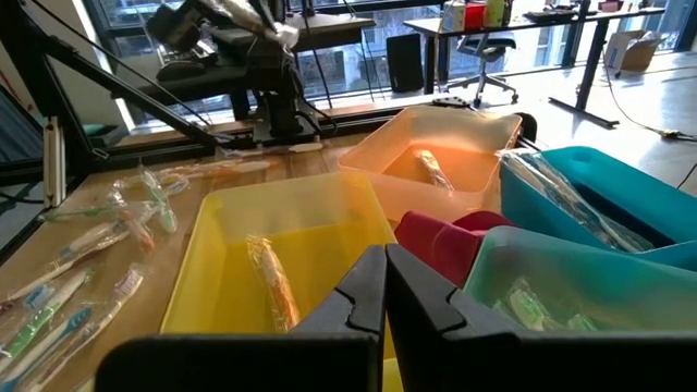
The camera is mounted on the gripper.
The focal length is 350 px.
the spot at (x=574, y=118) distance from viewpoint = 286.6 cm
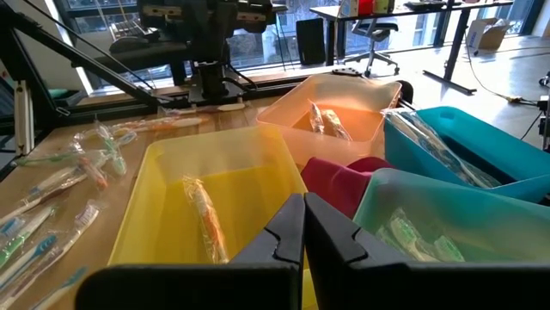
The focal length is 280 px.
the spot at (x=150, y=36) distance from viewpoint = 100.7 cm
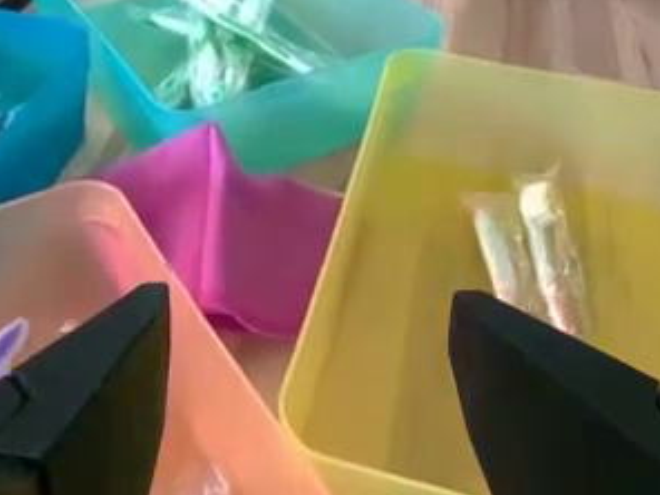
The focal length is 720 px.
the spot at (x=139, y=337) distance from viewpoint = 8.4 cm
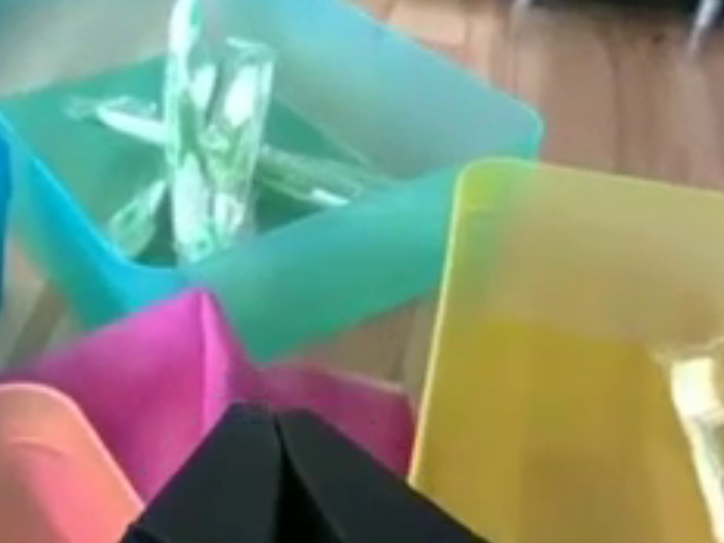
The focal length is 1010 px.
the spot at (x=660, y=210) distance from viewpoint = 38.5 cm
